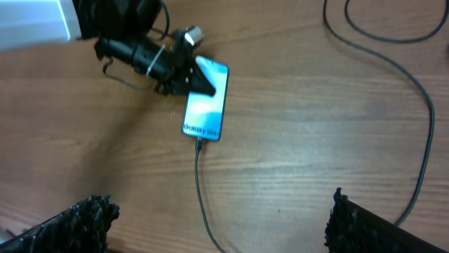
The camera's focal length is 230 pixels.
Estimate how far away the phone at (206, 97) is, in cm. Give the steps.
Physical size ≈ 15.4 cm
Edge pixels: (200, 137), (213, 60)
Apparent size = √((213 − 200)² + (137 − 60)²) = 78 px
Depth = focal length × physical size ÷ apparent size = 230 × 15.4 ÷ 78 = 45.4 cm
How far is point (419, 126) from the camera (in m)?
0.353
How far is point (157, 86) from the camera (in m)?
0.418
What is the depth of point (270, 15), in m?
0.486
